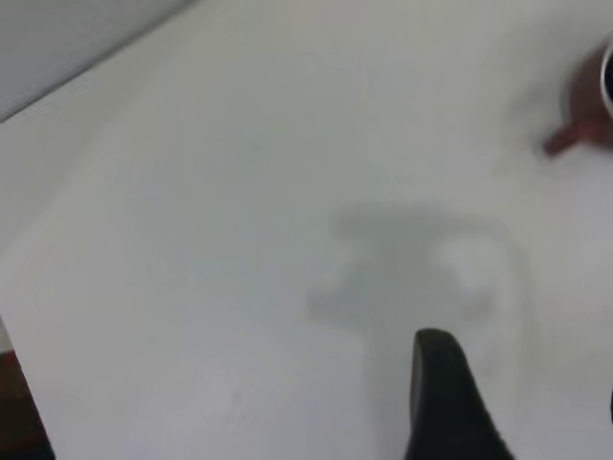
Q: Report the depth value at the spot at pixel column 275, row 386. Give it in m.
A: 0.575 m
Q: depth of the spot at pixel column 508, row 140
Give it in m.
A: 0.525 m
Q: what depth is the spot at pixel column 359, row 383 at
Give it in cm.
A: 55.8 cm
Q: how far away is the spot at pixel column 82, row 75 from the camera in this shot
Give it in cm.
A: 60.0 cm
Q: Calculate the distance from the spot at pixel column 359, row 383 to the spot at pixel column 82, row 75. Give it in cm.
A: 41.4 cm
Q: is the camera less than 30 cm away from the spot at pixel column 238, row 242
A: no
